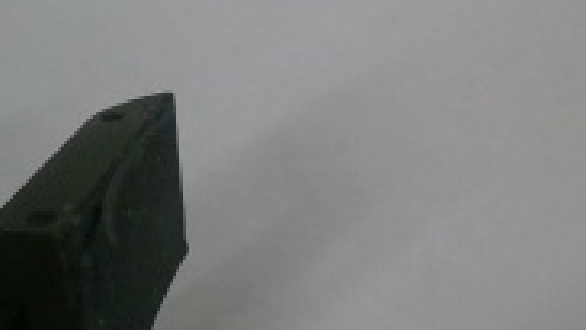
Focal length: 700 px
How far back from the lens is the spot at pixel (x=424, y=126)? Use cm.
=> 18.3 centimeters
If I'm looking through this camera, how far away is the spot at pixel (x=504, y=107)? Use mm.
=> 194 millimeters
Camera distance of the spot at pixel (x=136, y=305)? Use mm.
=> 85 millimeters
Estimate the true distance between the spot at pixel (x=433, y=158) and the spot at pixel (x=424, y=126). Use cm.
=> 0.9 centimeters
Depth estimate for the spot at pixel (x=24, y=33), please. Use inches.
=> 6.5 inches
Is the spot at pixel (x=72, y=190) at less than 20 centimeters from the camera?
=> yes
